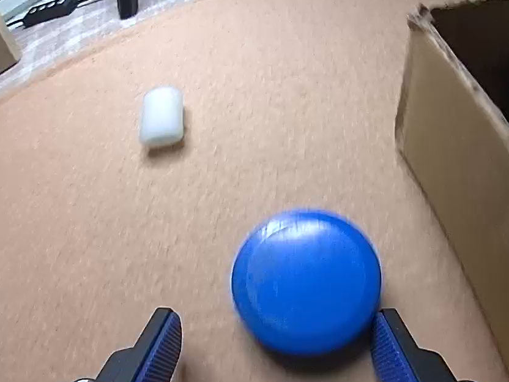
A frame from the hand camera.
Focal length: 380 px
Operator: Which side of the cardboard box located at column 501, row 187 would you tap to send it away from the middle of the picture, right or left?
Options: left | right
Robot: left
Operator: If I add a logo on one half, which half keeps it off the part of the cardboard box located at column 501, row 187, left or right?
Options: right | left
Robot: left
